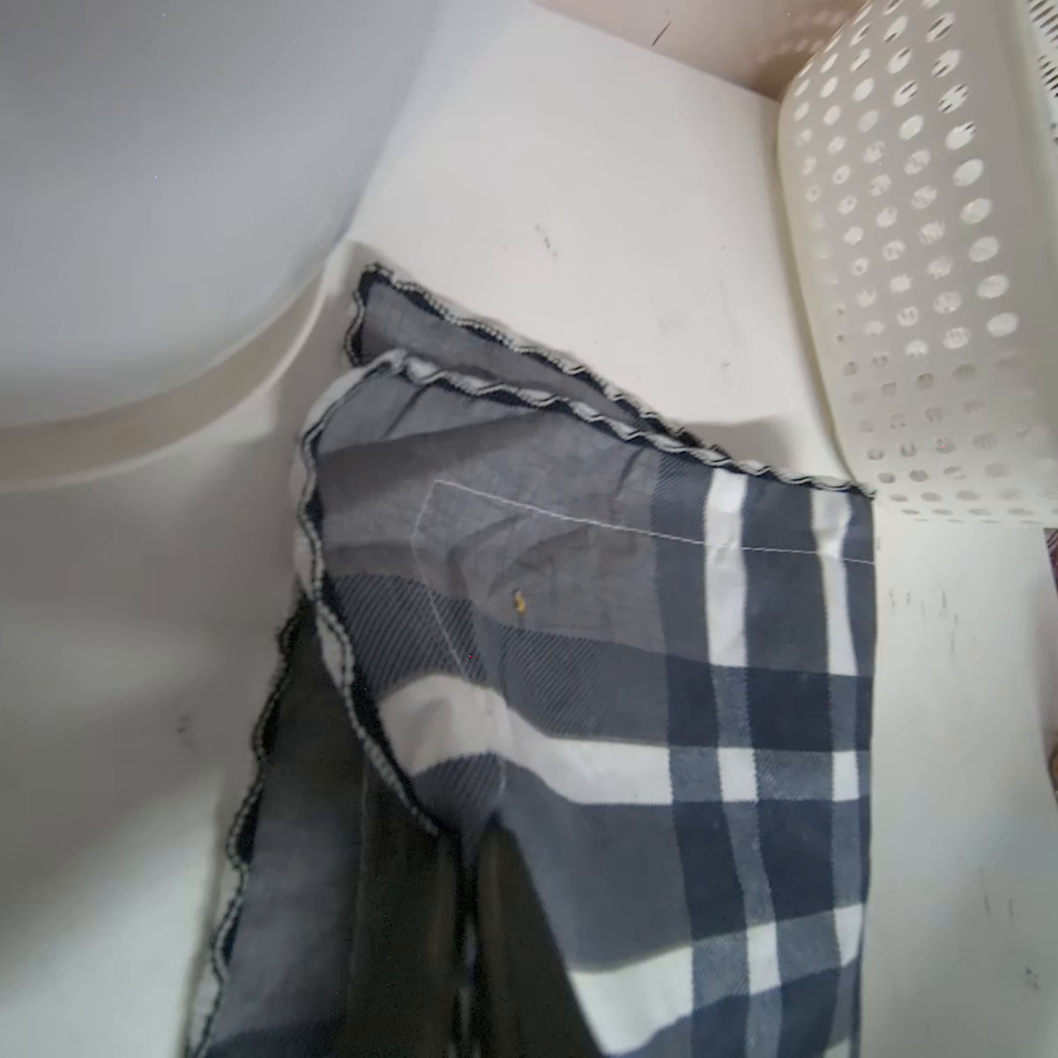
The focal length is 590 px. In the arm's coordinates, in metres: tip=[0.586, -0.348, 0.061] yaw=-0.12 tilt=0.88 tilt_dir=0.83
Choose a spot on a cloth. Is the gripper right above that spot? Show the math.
Cloth: at (577, 644)
Where the gripper would land: (372, 806)
Gap right in the picture ≈ 0.043 m
Gap up in the picture ≈ 0.031 m
Picture right, in the arm's axes = (cos(yaw), sin(yaw)) = (cos(-0.12), sin(-0.12)) = (0.993, -0.120)
Picture up, in the arm's axes = (-sin(yaw), cos(yaw)) = (0.120, 0.993)
Move = gap right · picture right + gap up · picture up = 0.043 · (0.993, -0.120) + 0.031 · (0.120, 0.993) = (0.046, 0.026) m
Goal = tip + move = (0.586, -0.348) + (0.046, 0.026) = (0.632, -0.322) m
Distance to move = √(0.046² + 0.026²) = 0.053 m
Lined up (within 0.02 m)? 0.053 ≥ 0.02, so no
